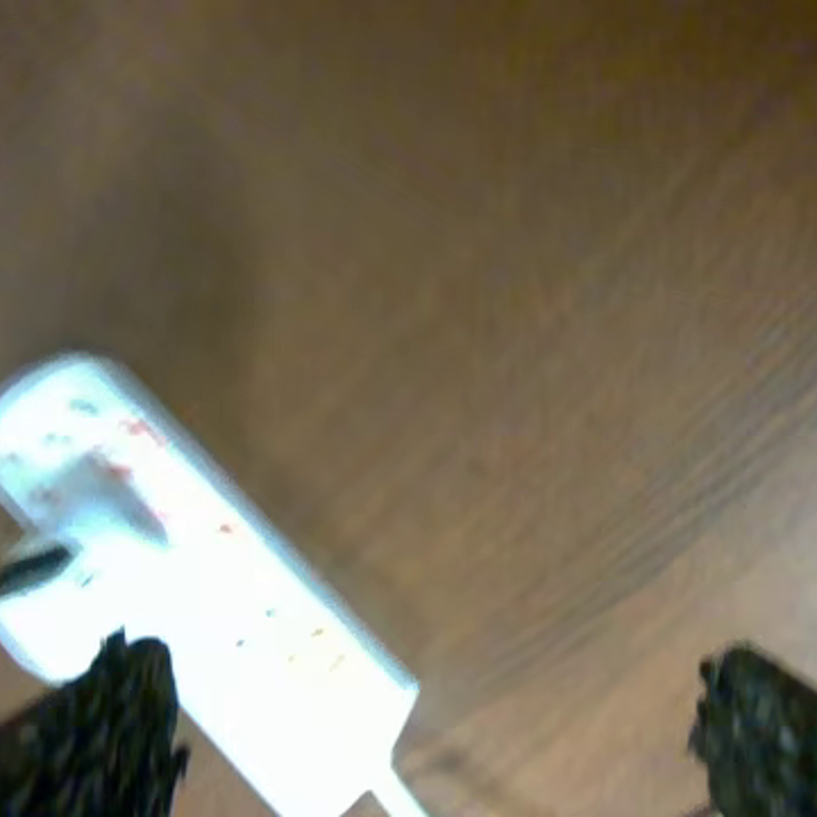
To bring the tool in line with the white adapter, nudge it left.
Projected onto the approach axis, the distance from the fingertips to the white adapter comes to 15 centimeters.
